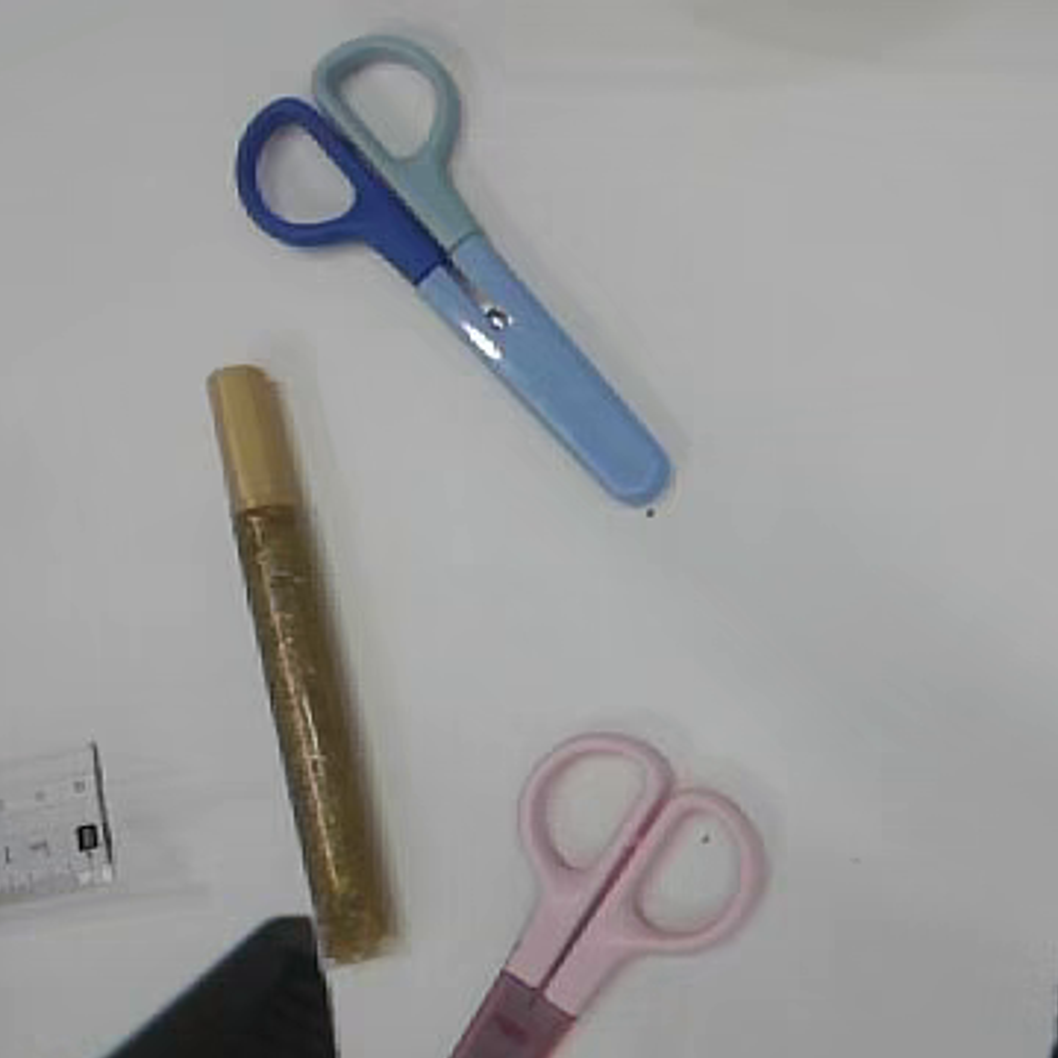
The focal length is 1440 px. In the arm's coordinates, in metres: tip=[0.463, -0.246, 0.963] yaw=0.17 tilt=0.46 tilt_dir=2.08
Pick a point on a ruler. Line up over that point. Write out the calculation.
Ruler: at (24, 830)
Spot straight below the gripper: (811, 776)
Gap right in the image ≈ -0.162 m
Gap up in the image ≈ -0.010 m
Image right, in the arm's axes = (cos(yaw), sin(yaw)) = (cos(0.17), sin(0.17)) = (0.986, 0.169)
Image up, in the arm's axes = (-sin(yaw), cos(yaw)) = (-0.169, 0.986)
Move = gap right × image right + gap up × image up = -0.162 × (0.986, 0.169) + (-0.010) × (-0.169, 0.986) = (-0.158, -0.037) m
New position = tip + move = (0.463, -0.246) + (-0.158, -0.037) = (0.305, -0.283) m
Length of the move = √((-0.158)² + (-0.037)²) = 0.162 m
Lined up already (within 0.02 m)? 0.162 ≥ 0.02, so no
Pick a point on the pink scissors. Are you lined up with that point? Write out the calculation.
Pink scissors: at (586, 927)
Spot straight below the gripper: (811, 776)
Gap right in the image ≈ -0.046 m
Gap up in the image ≈ -0.031 m
Image right, in the arm's axes = (cos(yaw), sin(yaw)) = (cos(0.17), sin(0.17)) = (0.986, 0.169)
Image up, in the arm's axes = (-sin(yaw), cos(yaw)) = (-0.169, 0.986)
Move = gap right × image right + gap up × image up = -0.046 × (0.986, 0.169) + (-0.031) × (-0.169, 0.986) = (-0.040, -0.038) m
New position = tip + move = (0.463, -0.246) + (-0.040, -0.038) = (0.423, -0.284) m
Length of the move = √((-0.040)² + (-0.038)²) = 0.055 m
Lined up (within 0.02 m)? 0.055 ≥ 0.02, so no
